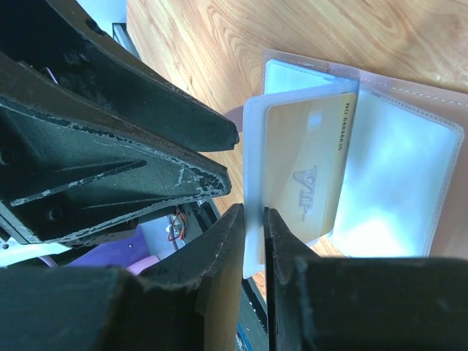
I want to know the distance between the gripper fingertips and the gold card @ (308, 124).
=> around 4.8 cm
